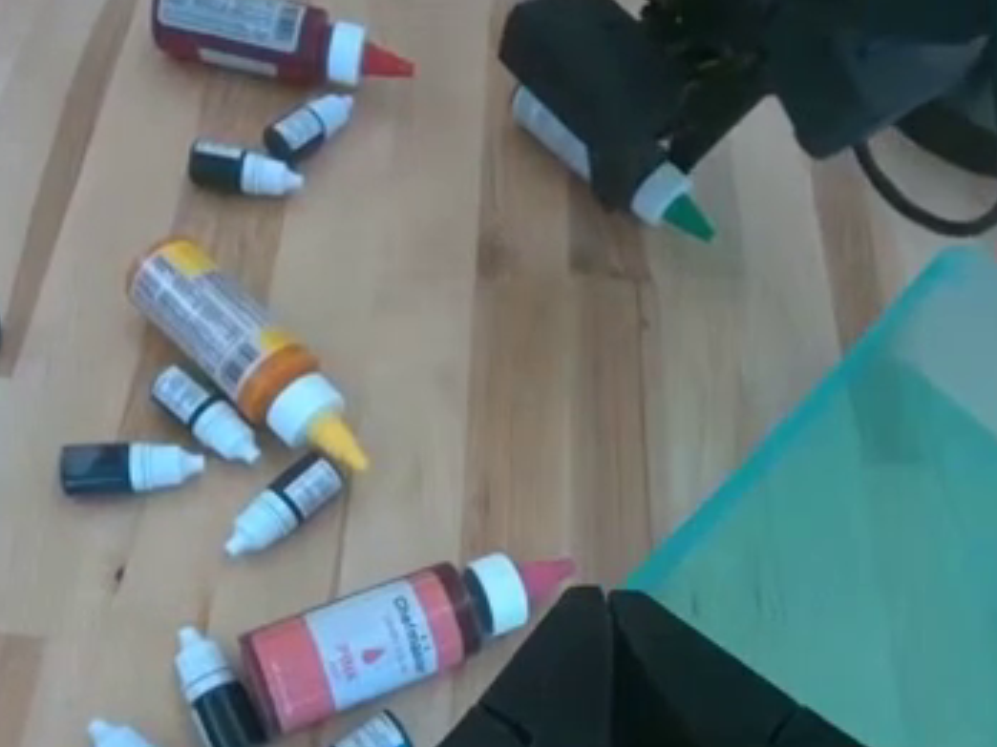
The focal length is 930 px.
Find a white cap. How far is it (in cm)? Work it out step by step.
Pixel: (497, 573)
Edges: (488, 555), (514, 628)
Size in the image = sqrt((514 - 488)^2 + (628 - 555)^2) = 77 px
Actual size ≈ 2.7 cm
Distance = focal length * actual size / size in the image = 930 * 2.7 / 77 = 32.6 cm
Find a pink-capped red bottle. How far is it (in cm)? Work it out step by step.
Pixel: (230, 27)
Edges: (153, 10), (414, 68)
Size in the image = sqrt((414 - 153)^2 + (68 - 10)^2) = 267 px
Actual size ≈ 12.1 cm
Distance = focal length * actual size / size in the image = 930 * 12.1 / 267 = 42.1 cm
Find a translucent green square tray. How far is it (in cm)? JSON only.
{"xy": [986, 453], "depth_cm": 42.8}
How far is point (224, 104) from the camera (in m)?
0.44
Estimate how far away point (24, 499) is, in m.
0.34
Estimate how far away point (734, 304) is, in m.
0.44
